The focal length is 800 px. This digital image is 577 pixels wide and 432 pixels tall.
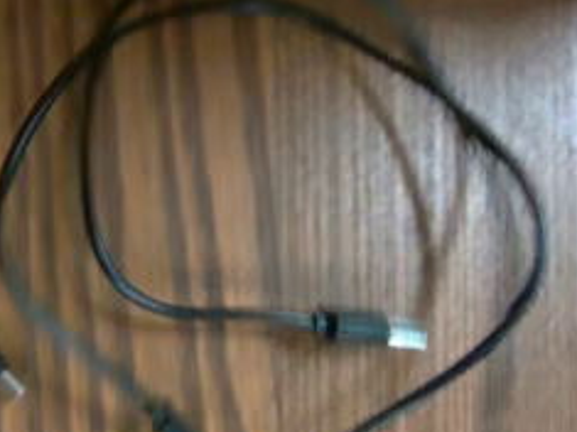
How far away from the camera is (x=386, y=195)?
0.799 feet

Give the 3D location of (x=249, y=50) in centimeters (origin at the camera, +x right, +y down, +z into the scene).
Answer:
(-1.2, -4.8, 23.8)

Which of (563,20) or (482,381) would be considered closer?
(482,381)

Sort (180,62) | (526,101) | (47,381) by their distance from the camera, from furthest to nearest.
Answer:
(526,101), (180,62), (47,381)

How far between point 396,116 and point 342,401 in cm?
8.6

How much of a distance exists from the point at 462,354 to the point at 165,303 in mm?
90

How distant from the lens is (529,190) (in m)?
0.255

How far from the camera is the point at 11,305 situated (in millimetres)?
209

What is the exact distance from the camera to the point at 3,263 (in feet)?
0.689

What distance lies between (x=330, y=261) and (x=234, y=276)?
1.13 inches

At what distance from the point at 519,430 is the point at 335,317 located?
0.067 meters

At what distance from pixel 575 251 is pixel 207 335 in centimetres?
11.7

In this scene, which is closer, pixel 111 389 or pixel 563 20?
pixel 111 389

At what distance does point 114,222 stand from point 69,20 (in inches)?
2.29

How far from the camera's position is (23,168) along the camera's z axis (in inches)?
8.47

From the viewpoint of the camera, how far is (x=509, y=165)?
0.836 feet

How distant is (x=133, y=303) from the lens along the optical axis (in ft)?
0.712

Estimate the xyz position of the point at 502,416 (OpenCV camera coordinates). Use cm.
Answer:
(6.3, 6.0, 24.3)

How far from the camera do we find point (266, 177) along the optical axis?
0.767 ft

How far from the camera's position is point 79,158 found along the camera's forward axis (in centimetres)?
22.0

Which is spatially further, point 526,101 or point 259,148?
point 526,101

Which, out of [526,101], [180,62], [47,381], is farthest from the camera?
[526,101]

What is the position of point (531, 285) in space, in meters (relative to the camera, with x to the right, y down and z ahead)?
(0.072, 0.022, 0.251)
